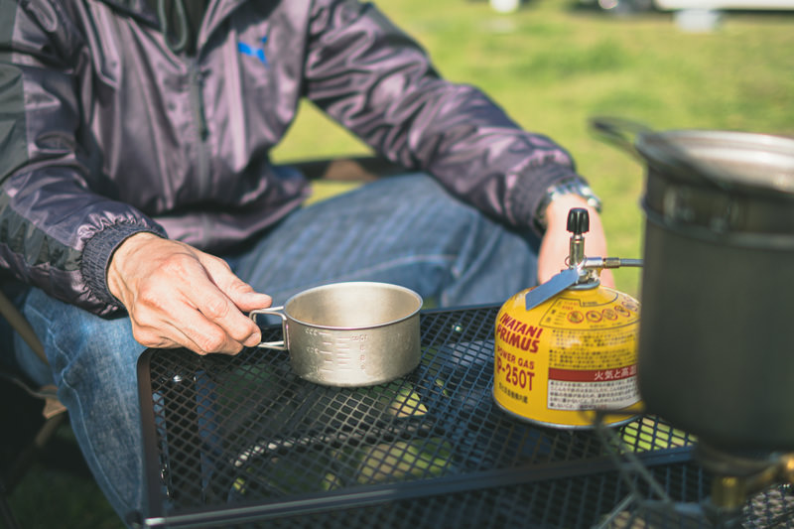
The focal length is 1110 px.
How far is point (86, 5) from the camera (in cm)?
128.3
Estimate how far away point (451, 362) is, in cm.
97.3
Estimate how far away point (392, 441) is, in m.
0.877
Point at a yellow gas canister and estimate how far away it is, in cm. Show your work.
Pixel: (569, 345)
Endpoints: (553, 425), (587, 212)
Size in pixels = √((587 - 553)² + (425 - 212)²) = 216 px
True size ≈ 16.5 cm
Distance from the camera = focal length × true size / size in pixels = 1110 × 16.5 / 216 = 84.8 cm
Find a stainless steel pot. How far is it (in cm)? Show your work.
Pixel: (349, 333)
Endpoints: (254, 320), (417, 331)
Size in pixels = √((417 - 254)² + (331 - 320)²) = 163 px
True size ≈ 13.6 cm
Distance from the camera = focal length × true size / size in pixels = 1110 × 13.6 / 163 = 92.6 cm
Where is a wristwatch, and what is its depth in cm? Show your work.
Pixel: (565, 191)
Endpoints: (535, 212), (591, 189)
Size in pixels = √((591 - 535)² + (212 - 189)²) = 61 px
True size ≈ 6.9 cm
Distance from the camera = focal length × true size / size in pixels = 1110 × 6.9 / 61 = 125.6 cm
